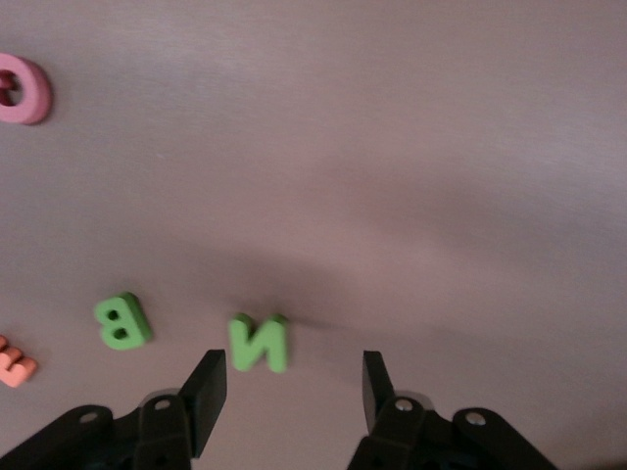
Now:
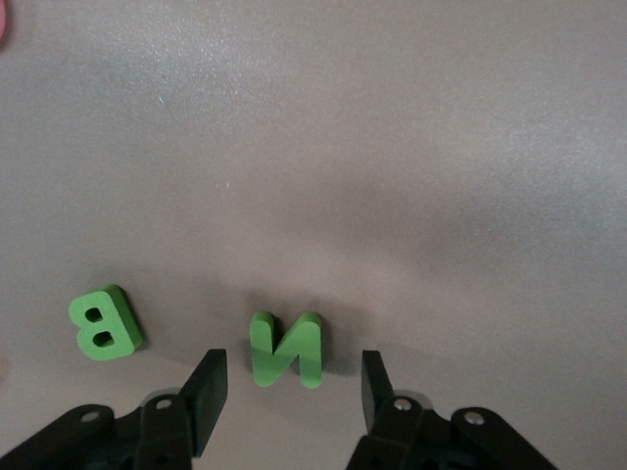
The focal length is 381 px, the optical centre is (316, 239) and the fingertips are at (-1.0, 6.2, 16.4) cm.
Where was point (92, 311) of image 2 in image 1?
[112, 312]
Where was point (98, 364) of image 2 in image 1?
[117, 353]
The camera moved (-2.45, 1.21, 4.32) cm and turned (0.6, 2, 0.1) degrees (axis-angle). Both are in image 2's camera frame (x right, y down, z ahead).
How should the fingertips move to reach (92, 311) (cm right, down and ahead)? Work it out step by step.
Same point in image 1: (112, 312)
Lens distortion: small
Without the rotation = (112, 312) rotated by (-0.6, -2, -0.1) degrees = (94, 318)
Disparity in y = 318 - 311 = 7 px, too small to triangulate
Depth ~ 16.5 cm
Right of the camera = (x - centre x) * depth / focal length = (92 - 316) * 16.5 / 381 = -9.7 cm
Down from the camera = (y - centre y) * depth / focal length = (311 - 239) * 16.5 / 381 = 3.1 cm
Offset = (right, down, depth) - fingertips = (-9.7, 3.1, 16.5) - (-1.0, 6.2, 16.4) = (-8.7, -3.1, 0.1) cm
Is that point where the fingertips would close? no
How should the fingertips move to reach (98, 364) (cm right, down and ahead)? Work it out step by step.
Same point in image 1: (117, 353)
Lens distortion: small
Without the rotation = (117, 353) rotated by (-0.6, -2, -0.1) degrees = (99, 360)
Disparity in y = 360 - 364 = -4 px, too small to triangulate
Depth ~ 17.8 cm
Right of the camera = (x - centre x) * depth / focal length = (98 - 316) * 17.8 / 381 = -10.2 cm
Down from the camera = (y - centre y) * depth / focal length = (364 - 239) * 17.8 / 381 = 5.8 cm
Offset = (right, down, depth) - fingertips = (-10.2, 5.8, 17.8) - (-1.0, 6.2, 16.4) = (-9.2, -0.4, 1.4) cm
Is that point where the fingertips would close? no
